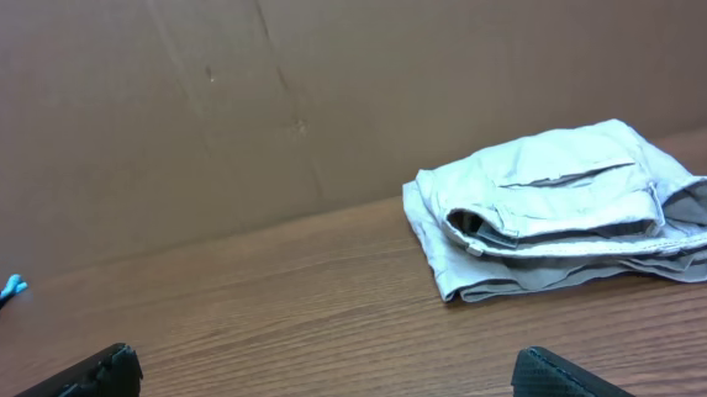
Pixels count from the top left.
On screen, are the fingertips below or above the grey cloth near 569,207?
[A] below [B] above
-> [A] below
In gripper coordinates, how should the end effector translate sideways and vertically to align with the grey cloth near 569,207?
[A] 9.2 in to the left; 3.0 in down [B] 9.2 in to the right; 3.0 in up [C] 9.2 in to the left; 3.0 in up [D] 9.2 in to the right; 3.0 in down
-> [D] 9.2 in to the right; 3.0 in down
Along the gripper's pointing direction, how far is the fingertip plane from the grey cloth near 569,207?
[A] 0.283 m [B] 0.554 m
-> [A] 0.283 m
